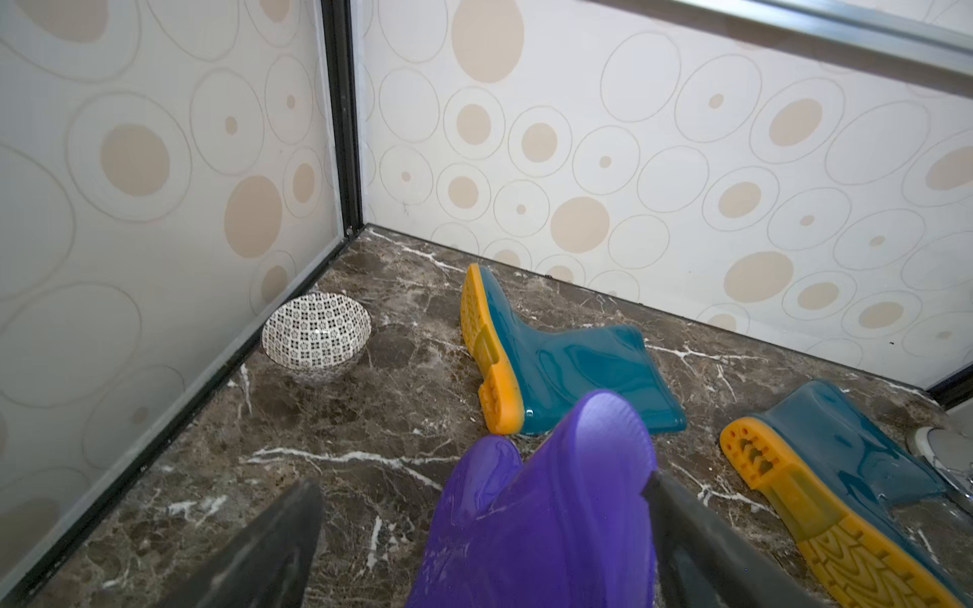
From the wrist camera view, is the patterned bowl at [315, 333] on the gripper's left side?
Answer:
yep
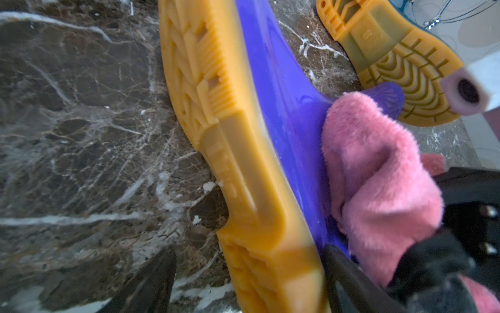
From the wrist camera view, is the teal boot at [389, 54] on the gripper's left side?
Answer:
nope
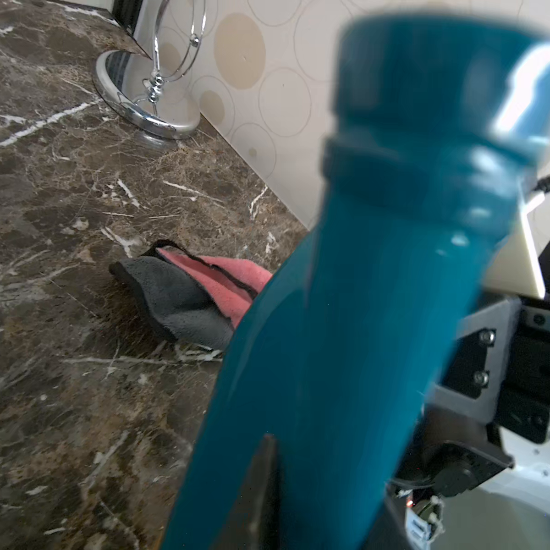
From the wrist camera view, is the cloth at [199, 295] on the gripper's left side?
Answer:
yep
